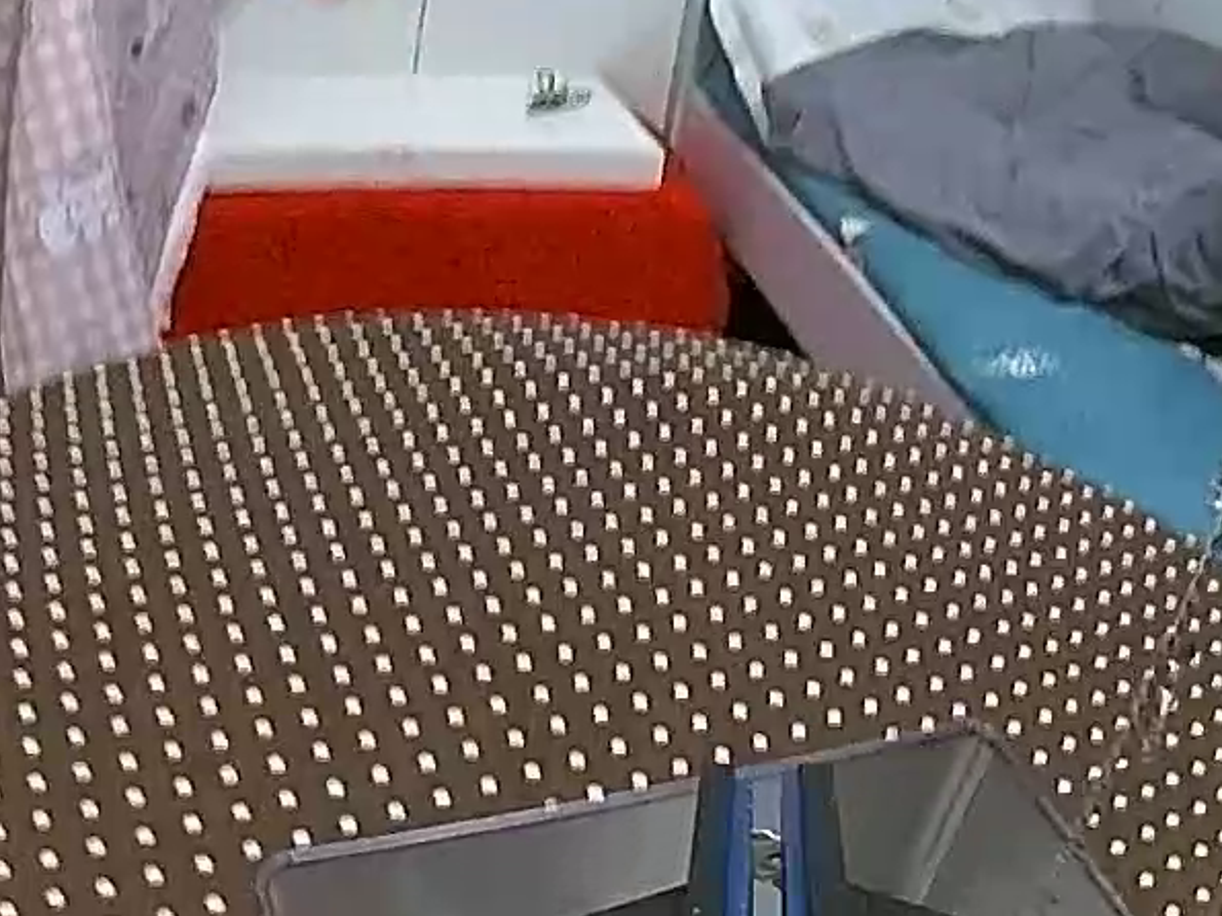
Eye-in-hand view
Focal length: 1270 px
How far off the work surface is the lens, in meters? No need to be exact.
0.23

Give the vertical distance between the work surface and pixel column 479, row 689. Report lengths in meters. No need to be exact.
0.00

